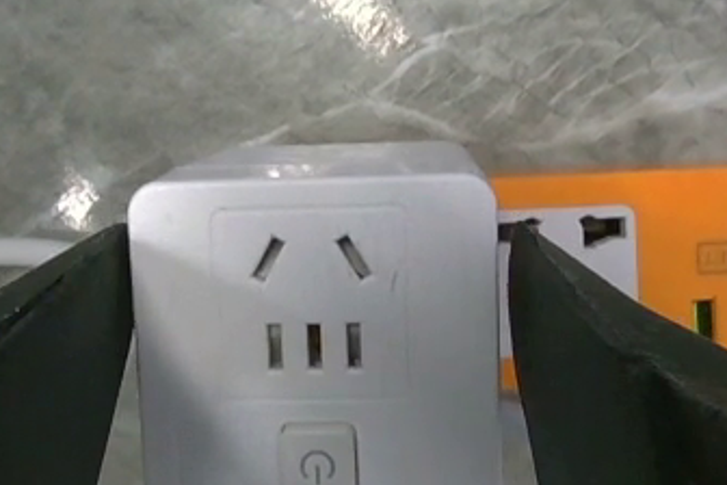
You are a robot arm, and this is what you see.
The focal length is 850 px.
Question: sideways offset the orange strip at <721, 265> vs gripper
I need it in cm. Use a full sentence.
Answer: With respect to the gripper tips, the lateral displacement of the orange strip at <721, 265> is 9.0 centimetres right.

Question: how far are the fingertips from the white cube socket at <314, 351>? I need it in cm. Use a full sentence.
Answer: Distance from the claw tips to the white cube socket at <314, 351> is estimated at 2.0 centimetres.

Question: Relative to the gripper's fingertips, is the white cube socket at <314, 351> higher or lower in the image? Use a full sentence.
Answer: In the image, the white cube socket at <314, 351> appears lower than the gripper's fingertips.

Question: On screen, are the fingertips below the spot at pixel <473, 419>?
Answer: No.

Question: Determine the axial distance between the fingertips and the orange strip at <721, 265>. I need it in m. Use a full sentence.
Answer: The forward offset of the orange strip at <721, 265> from the gripper's fingertips along the approach axis is 0.021 metres.

